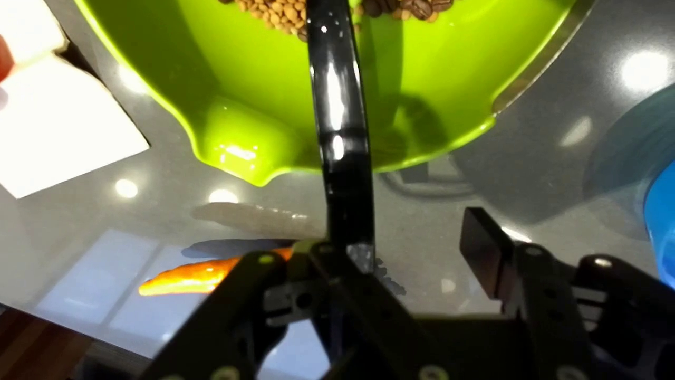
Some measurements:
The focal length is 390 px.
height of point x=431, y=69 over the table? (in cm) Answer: around 4.0cm
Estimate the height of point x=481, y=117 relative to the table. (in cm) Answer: around 9.0cm
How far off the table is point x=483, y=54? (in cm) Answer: around 5.8cm
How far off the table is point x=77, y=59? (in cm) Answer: around 0.0cm
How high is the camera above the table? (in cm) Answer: around 22.8cm
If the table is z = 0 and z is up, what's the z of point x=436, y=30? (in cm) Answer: around 1.9cm
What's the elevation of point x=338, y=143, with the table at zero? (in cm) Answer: around 10.2cm
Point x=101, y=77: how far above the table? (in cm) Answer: around 0.0cm
